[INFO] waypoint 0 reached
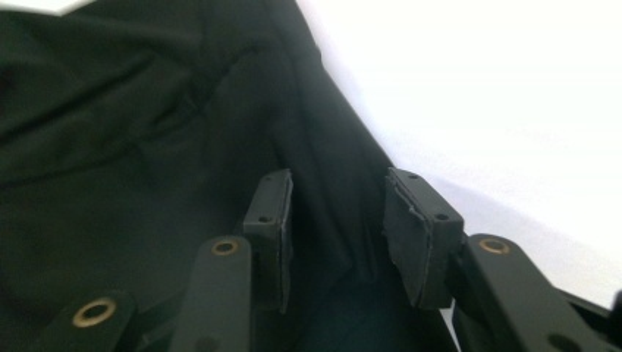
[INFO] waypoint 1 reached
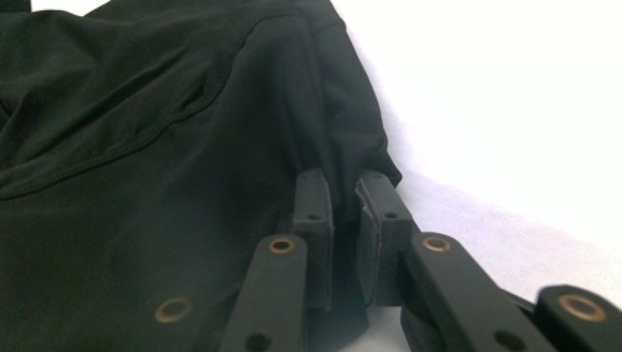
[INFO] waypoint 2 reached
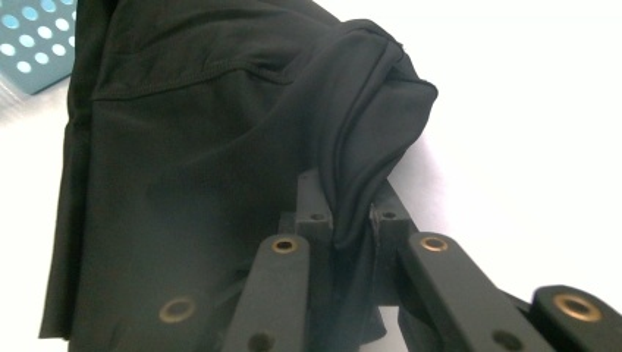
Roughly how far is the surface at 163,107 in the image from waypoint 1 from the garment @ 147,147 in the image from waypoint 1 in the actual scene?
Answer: Roughly 2.6 centimetres in a straight line.
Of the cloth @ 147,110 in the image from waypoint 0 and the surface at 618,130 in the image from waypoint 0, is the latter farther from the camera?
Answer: No
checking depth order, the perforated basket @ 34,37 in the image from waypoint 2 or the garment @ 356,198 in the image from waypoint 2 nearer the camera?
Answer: Going with the garment.
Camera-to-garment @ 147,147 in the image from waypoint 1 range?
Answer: That's 17.2 centimetres.
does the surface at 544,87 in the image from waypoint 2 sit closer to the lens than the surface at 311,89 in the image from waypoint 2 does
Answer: No
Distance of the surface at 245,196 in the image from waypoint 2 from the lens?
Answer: The camera is 13.2 centimetres from the surface at 245,196 in the image from waypoint 2.
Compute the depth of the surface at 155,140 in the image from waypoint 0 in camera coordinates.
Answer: I'd say 17.5 centimetres.
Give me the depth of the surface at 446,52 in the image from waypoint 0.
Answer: Close to 16.0 centimetres.
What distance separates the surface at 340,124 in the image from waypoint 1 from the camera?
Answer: Depth: 11.8 centimetres.
